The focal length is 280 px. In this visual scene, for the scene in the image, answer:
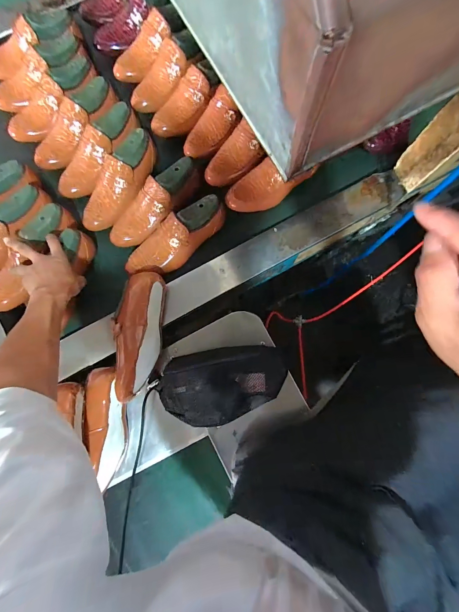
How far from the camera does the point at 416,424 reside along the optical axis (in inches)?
21.00

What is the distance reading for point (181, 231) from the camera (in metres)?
0.594

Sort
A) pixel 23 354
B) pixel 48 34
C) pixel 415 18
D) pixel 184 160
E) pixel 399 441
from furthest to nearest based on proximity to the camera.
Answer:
pixel 48 34, pixel 184 160, pixel 399 441, pixel 23 354, pixel 415 18

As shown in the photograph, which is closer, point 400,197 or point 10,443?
point 10,443

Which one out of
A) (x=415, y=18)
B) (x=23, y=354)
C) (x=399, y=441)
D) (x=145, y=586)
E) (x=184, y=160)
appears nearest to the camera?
(x=415, y=18)

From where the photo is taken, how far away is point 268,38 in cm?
19.9

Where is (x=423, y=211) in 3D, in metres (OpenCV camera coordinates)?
(0.138, -0.067, 0.200)

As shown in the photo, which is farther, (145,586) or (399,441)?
(399,441)

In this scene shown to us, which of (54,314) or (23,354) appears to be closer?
(23,354)

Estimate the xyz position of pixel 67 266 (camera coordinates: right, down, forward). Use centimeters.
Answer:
(-32.0, -7.9, 55.4)

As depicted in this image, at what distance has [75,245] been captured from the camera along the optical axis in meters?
0.597

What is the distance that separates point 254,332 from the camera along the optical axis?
0.619 metres

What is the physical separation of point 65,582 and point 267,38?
1.246 feet

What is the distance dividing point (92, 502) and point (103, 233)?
0.589m

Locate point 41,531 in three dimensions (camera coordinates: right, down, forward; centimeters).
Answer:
(-13.2, 15.8, 19.6)

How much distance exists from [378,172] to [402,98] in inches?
19.93

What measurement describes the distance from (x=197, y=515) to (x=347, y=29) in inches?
30.12

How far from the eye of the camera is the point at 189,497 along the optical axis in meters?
0.614

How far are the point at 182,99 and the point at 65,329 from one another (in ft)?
1.998

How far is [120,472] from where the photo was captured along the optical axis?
0.593m

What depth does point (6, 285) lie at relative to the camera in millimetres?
605

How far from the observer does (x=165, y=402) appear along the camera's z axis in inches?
22.73

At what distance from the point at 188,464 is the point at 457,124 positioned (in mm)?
853
